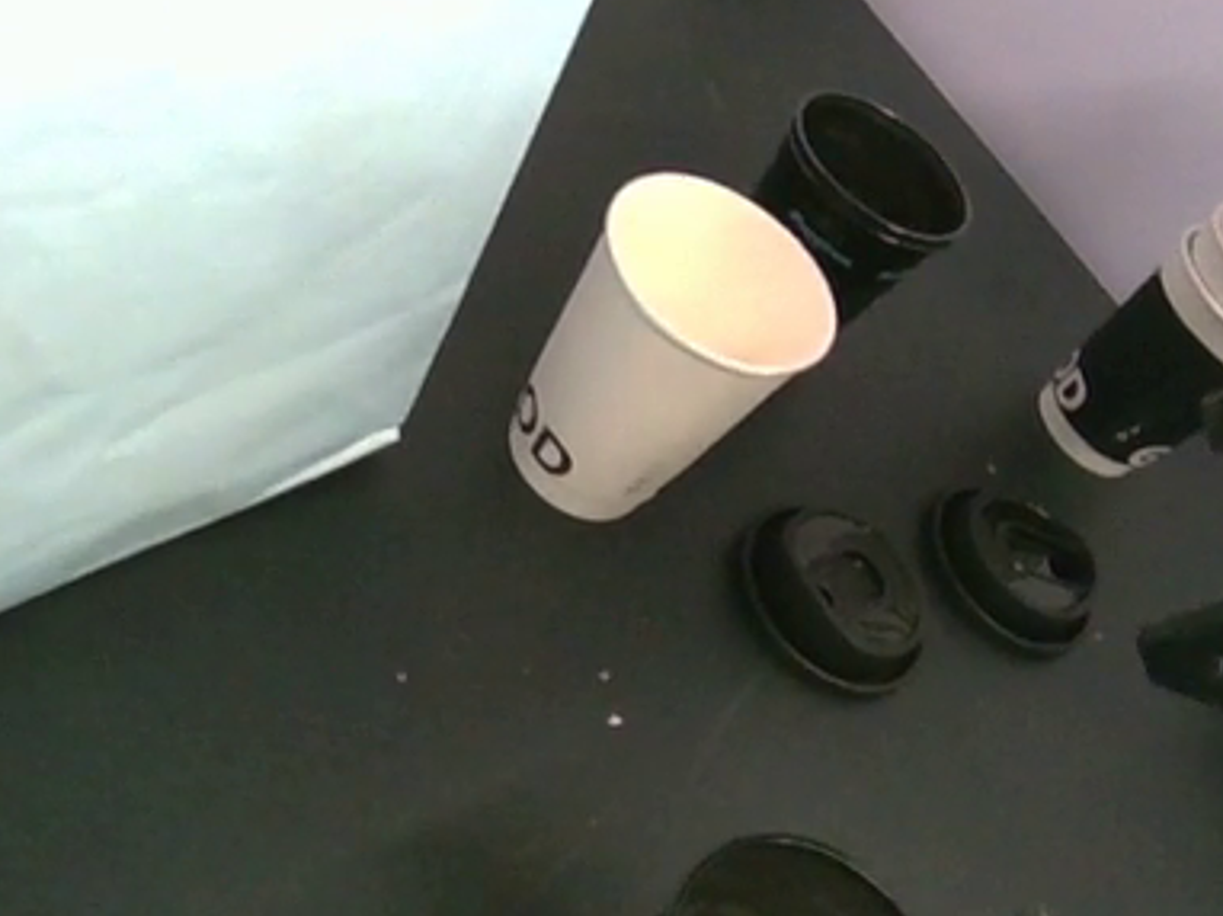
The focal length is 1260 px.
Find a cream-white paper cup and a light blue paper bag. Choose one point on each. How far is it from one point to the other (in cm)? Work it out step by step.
Cream-white paper cup: at (670, 347), depth ≈ 40.0 cm
Light blue paper bag: at (100, 129), depth ≈ 23.0 cm
Difference in the image plane ≈ 13.0 cm
Depth difference = 40.0 - 23.0 = 17.0 cm
Straight-line distance = sqrt(difference in the image plane^2 + depth difference^2) = sqrt(13.0^2 + 17.0^2) = 21.4 cm
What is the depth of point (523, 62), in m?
0.306
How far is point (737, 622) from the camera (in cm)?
49.4
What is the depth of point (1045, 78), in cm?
82.5
